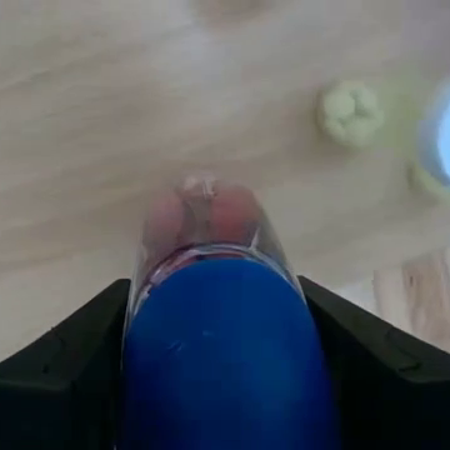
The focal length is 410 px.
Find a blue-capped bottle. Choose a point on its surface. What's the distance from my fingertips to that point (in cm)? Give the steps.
Where the fingertips would meet: at (206, 295), depth ≈ 10.9 cm
Blue-capped bottle: at (218, 311), depth ≈ 7.1 cm
Ahead = object depth − fingertip depth = 7.1 − 10.9 = -3.8 cm
Right of the fingertips ≈ -0.2 cm
Down from the fingertips ≈ -0.4 cm
Distance = √(ahead² + right² + down²) = √((-3.8)² + (-0.2)² + (-0.4)²) = 3.8 cm
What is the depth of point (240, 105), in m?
0.14
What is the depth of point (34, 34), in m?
0.12
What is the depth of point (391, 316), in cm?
23.2
